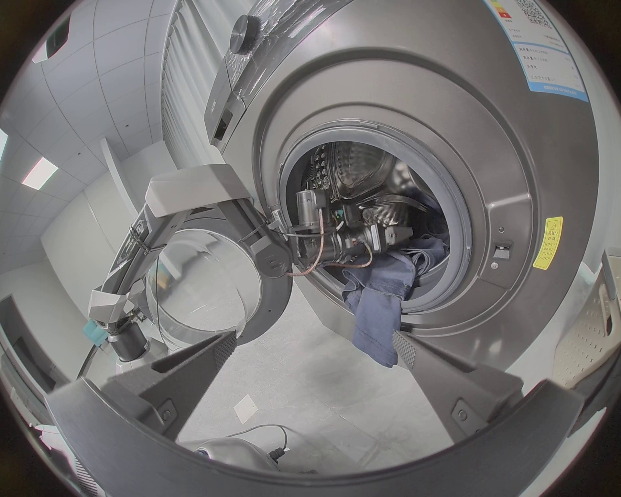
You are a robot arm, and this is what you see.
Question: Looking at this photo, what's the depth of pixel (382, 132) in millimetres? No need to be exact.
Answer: approximately 132 millimeters

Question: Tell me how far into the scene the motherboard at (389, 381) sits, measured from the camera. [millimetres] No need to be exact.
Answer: no motherboard in this image

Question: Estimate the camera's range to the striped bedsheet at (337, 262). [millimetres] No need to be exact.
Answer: not found

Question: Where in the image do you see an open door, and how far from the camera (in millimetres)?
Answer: (207, 292), 382 millimeters

